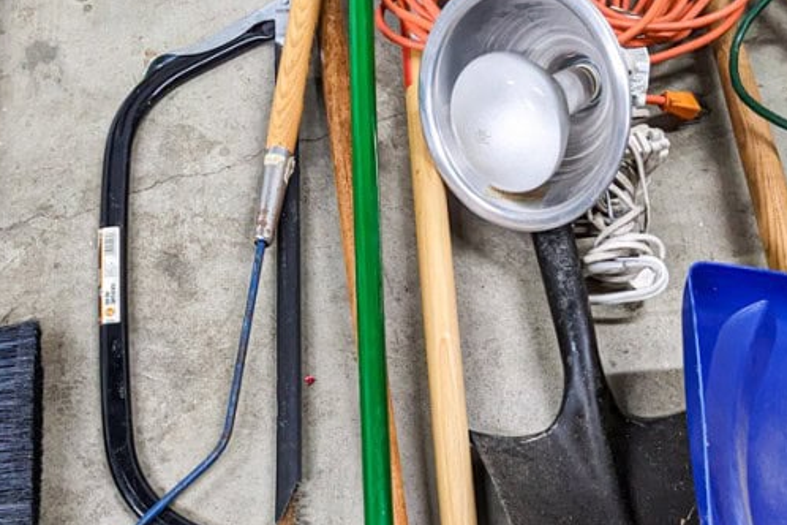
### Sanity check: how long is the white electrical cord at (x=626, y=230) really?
18 centimeters

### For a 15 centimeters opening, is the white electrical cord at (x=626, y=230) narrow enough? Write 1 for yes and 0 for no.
1

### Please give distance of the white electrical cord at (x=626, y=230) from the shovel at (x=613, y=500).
28 centimeters

